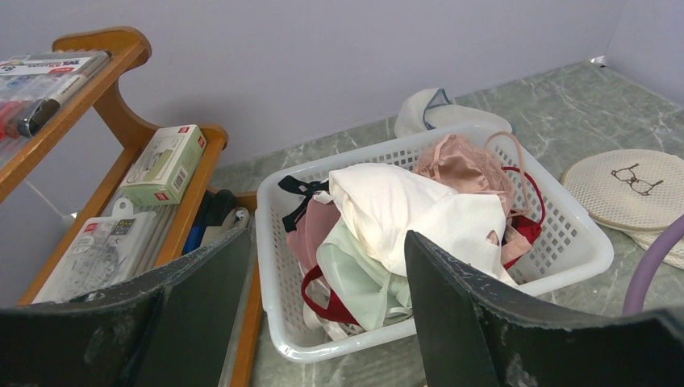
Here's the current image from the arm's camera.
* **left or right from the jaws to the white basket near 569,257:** Right.
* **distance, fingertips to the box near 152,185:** 0.307 m.
